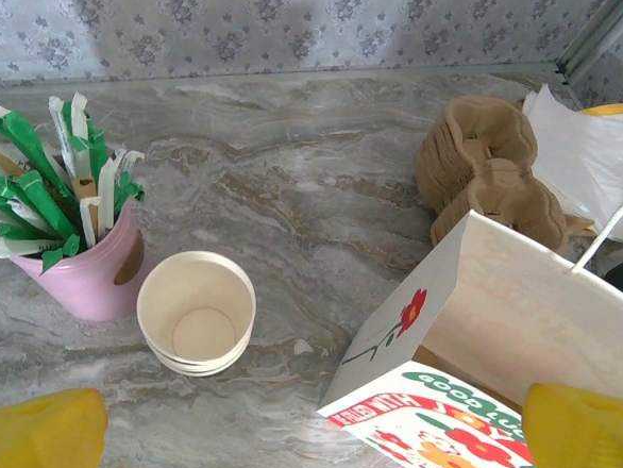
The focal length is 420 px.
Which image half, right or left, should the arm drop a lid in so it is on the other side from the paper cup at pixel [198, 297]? right
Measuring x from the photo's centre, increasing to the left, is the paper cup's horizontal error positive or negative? positive
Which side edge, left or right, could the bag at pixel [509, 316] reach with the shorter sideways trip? right
